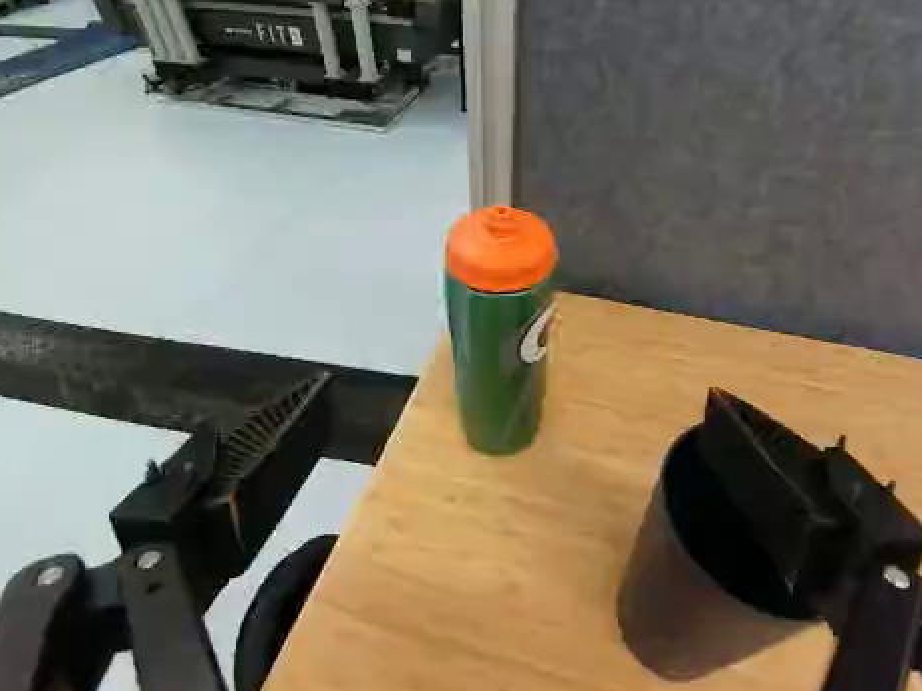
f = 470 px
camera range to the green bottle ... 27.9 cm.
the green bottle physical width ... 6.4 cm.
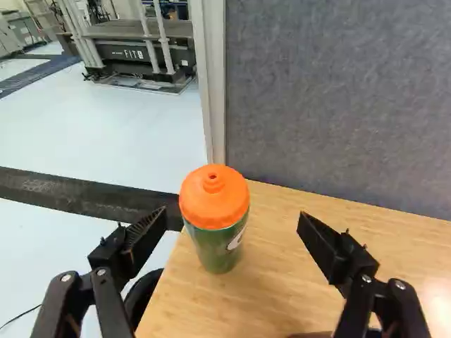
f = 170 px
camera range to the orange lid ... 15.4 cm.
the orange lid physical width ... 6.7 cm.
